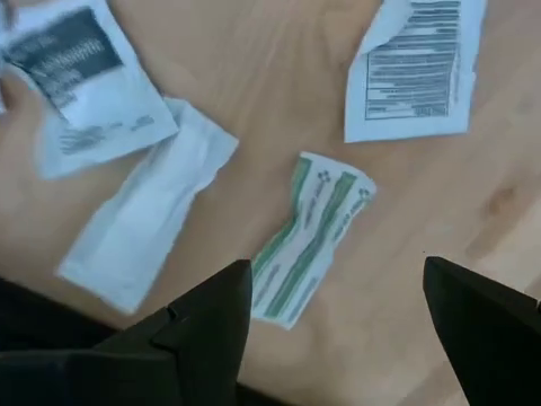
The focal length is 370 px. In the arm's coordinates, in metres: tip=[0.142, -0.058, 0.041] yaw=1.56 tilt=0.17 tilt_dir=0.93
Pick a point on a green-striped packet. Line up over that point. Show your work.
Green-striped packet: pixel (310, 239)
Where the gripper would land: (310, 203)
Gap right in the picture ≈ 0.000 m
Gap up in the picture ≈ -0.017 m
Picture right, in the arm's axes = (cos(yaw), sin(yaw)) = (cos(1.56), sin(1.56)) = (0.011, 1.000)
Picture up, in the arm's axes = (-sin(yaw), cos(yaw)) = (-1.000, 0.011)
Move = gap right · picture right + gap up · picture up = 0.000 · (0.011, 1.000) + (-0.017) · (-1.000, 0.011) = (0.017, 0.000) m
Target = tip + move = (0.142, -0.058) + (0.017, 0.000) = (0.159, -0.058) m
Length of the move = √(0.017² + 0.000²) = 0.017 m
Already lined up (within 0.02 m)? 0.017 < 0.02, so yes
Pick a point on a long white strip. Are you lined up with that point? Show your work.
Long white strip: pixel (147, 220)
Where the gripper would land: (310, 203)
Gap right in the picture ≈ -0.064 m
Gap up in the picture ≈ -0.001 m
Picture right, in the arm's axes = (cos(yaw), sin(yaw)) = (cos(1.56), sin(1.56)) = (0.011, 1.000)
Picture up, in the arm's axes = (-sin(yaw), cos(yaw)) = (-1.000, 0.011)
Move = gap right · picture right + gap up · picture up = -0.064 · (0.011, 1.000) + (-0.001) · (-1.000, 0.011) = (0.000, -0.064) m
Target = tip + move = (0.142, -0.058) + (0.000, -0.064) = (0.142, -0.122) m
Length of the move = √(0.000² + (-0.064)²) = 0.064 m
Lined up (within 0.02 m)? 0.064 ≥ 0.02, so no
